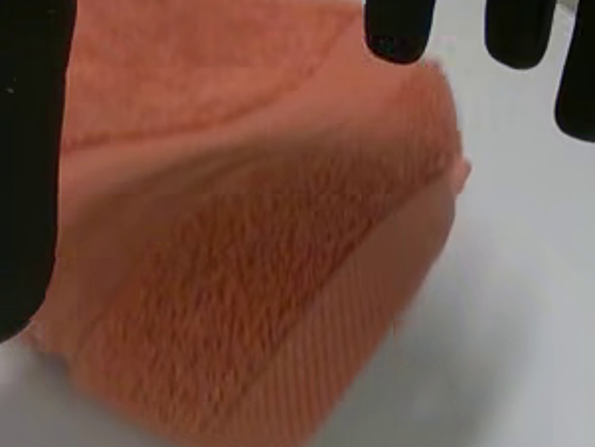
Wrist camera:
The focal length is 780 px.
What is the depth value of the spot at pixel (499, 366), in mm? Answer in a sentence. -> Seen from the camera, the spot at pixel (499, 366) lies at a depth of 226 millimeters.
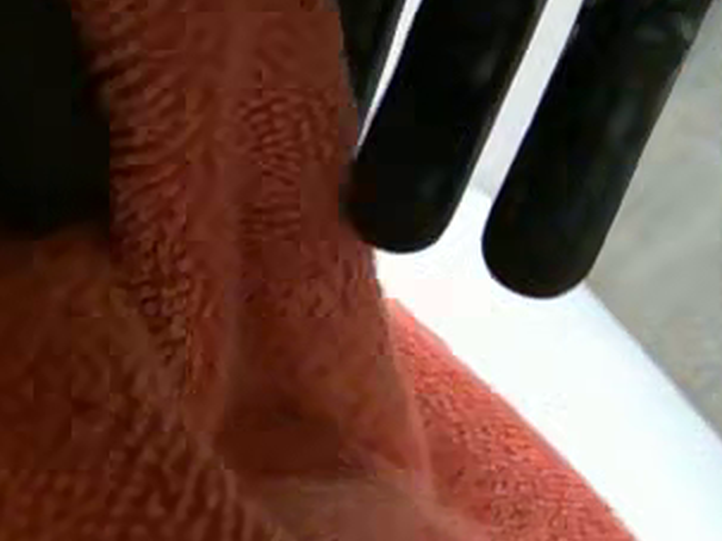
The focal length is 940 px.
What is the depth value of the spot at pixel (673, 39), in mm? Answer in a sentence. -> Seen from the camera, the spot at pixel (673, 39) lies at a depth of 120 millimeters.
